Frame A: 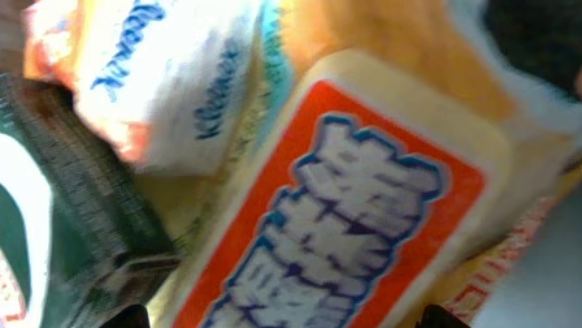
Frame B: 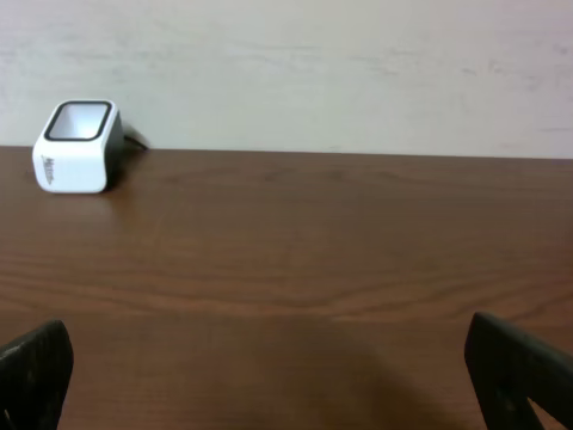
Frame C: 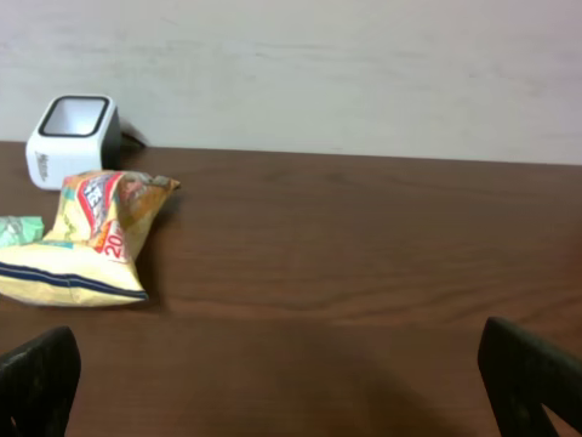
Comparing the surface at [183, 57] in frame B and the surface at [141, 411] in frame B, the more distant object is the surface at [183, 57] in frame B.
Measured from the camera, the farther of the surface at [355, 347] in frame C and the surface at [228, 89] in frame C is the surface at [228, 89] in frame C.
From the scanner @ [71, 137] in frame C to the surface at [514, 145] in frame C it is 63.5 centimetres.
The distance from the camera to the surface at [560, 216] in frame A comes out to 12.5 centimetres.
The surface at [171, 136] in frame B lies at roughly 59.9 centimetres from the camera.
